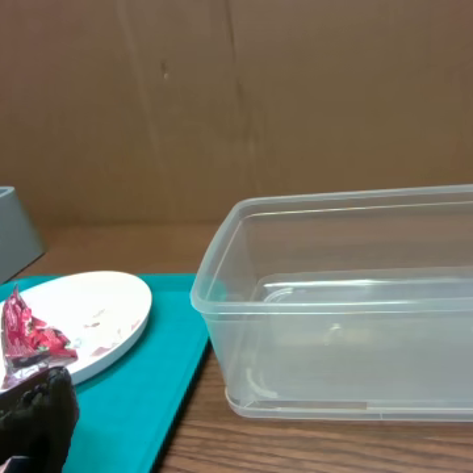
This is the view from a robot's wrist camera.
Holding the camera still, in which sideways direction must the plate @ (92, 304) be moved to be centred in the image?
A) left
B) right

B

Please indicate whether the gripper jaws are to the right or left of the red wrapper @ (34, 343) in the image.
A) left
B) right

B

